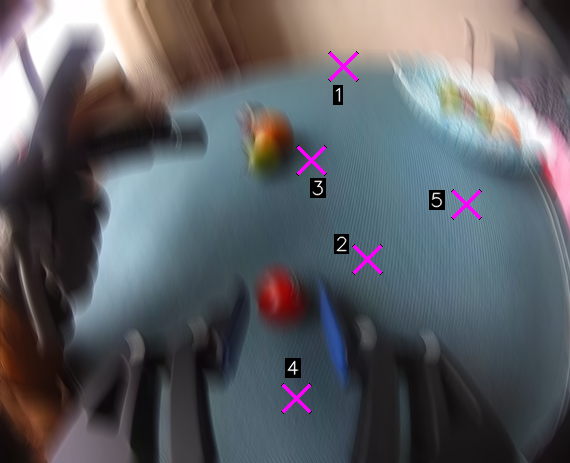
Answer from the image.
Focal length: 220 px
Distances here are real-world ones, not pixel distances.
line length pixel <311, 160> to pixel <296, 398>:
18.9 cm
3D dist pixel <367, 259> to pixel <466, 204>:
9.9 cm
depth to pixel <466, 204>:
12.6 cm
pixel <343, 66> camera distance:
38.8 cm
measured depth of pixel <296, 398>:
9.6 cm
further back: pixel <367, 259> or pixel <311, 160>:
Pixel <311, 160>
